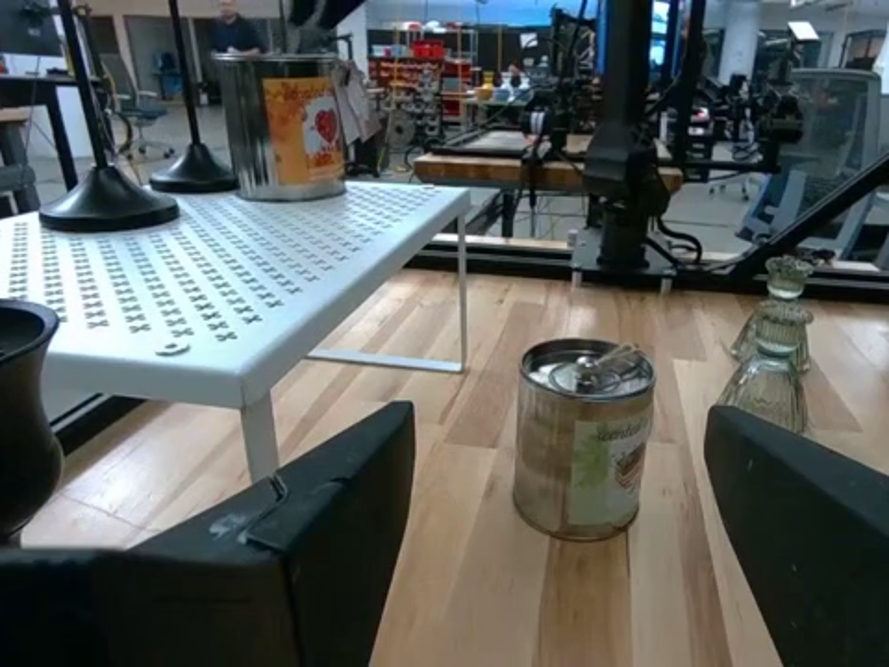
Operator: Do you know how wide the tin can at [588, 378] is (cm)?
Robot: 6.8cm
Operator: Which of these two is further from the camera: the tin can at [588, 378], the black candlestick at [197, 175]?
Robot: The black candlestick
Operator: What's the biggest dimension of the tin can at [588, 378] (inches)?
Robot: 4.4in
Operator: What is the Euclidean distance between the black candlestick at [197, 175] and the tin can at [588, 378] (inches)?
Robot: 12.7in
